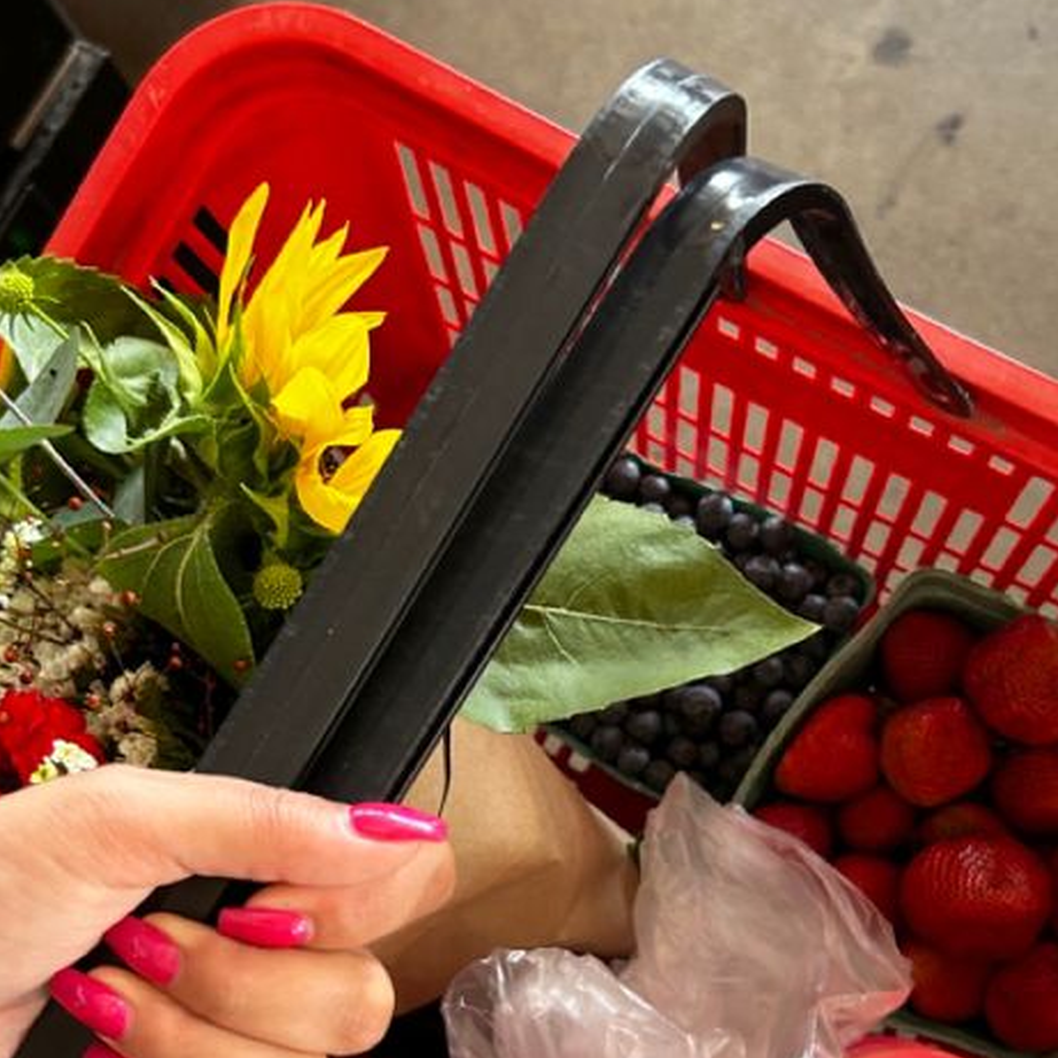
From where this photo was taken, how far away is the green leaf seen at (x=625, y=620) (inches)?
About 25.7 in.

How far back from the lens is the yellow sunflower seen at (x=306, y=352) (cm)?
About 55.2 cm.

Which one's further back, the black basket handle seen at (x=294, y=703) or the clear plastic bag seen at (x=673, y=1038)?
The clear plastic bag.

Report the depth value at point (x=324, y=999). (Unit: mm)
About 515 mm.

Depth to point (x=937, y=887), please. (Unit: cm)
About 74.4 cm.

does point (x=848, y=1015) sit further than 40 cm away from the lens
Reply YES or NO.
YES.

